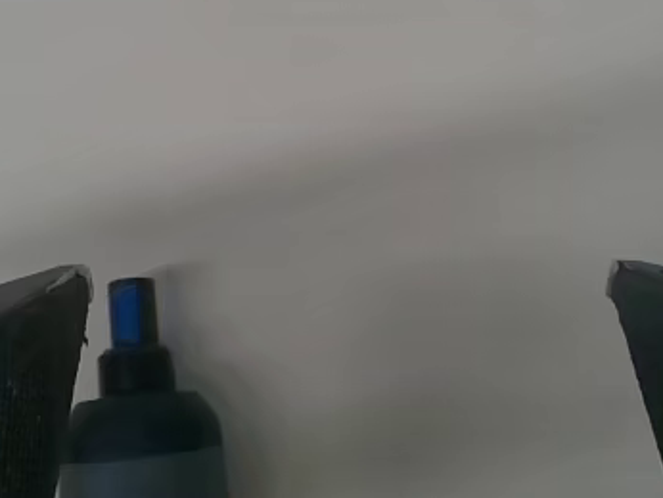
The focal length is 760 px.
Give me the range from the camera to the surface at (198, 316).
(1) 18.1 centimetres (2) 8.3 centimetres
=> 1
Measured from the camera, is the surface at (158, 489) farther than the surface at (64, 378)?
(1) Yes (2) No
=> 1
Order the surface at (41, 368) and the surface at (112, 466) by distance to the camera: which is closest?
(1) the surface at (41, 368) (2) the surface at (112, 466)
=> 1
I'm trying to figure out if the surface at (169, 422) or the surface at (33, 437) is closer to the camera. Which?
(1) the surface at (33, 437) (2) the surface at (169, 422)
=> 1
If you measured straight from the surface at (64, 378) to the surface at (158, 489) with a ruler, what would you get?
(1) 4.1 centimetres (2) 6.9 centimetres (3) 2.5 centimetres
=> 2
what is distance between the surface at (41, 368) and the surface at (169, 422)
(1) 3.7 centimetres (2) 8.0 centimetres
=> 2
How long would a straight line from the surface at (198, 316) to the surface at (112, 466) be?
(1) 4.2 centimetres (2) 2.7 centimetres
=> 1
